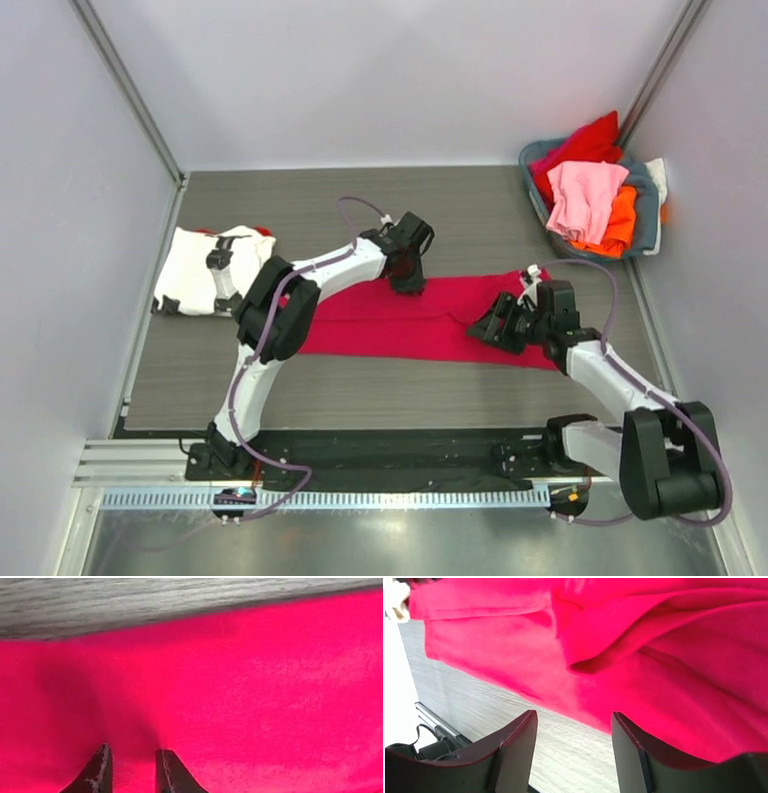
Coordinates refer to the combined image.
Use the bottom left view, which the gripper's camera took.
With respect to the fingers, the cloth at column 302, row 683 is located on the right.
